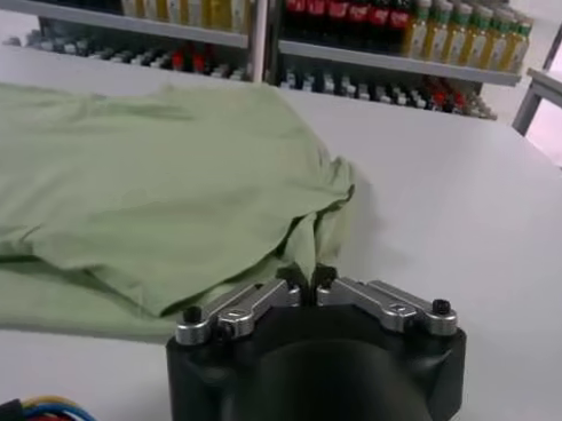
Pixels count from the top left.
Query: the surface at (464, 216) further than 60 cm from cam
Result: no
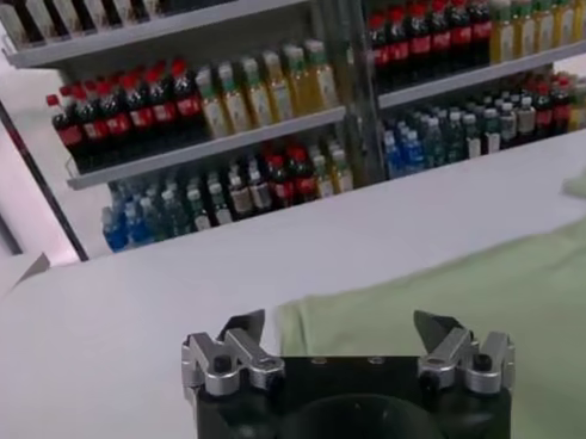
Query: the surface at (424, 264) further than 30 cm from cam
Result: yes
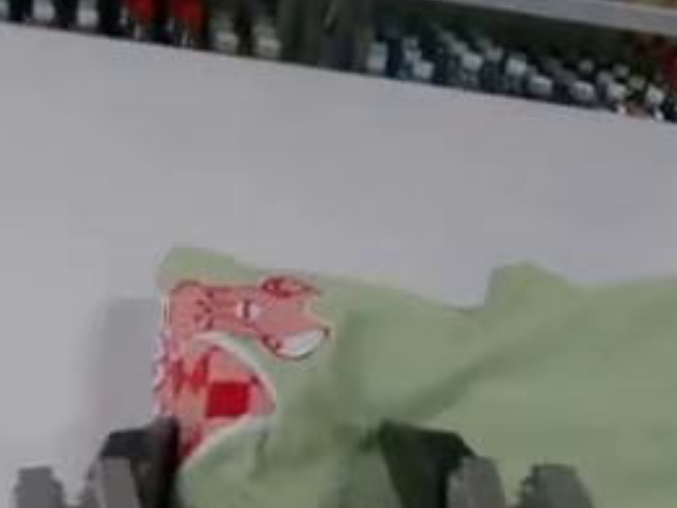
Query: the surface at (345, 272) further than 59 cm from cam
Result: no
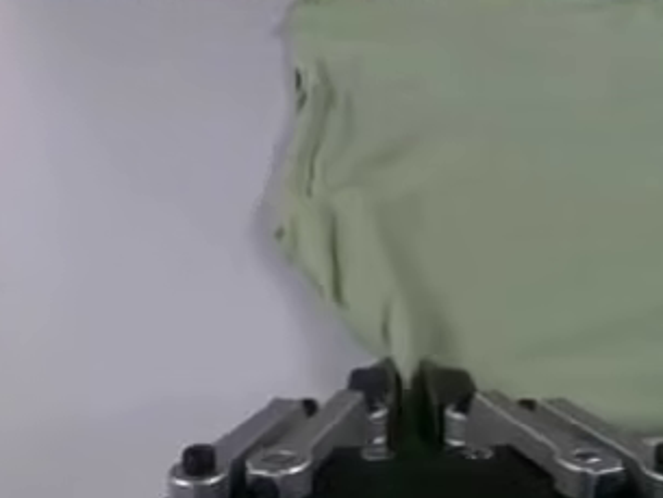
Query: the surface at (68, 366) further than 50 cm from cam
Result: no
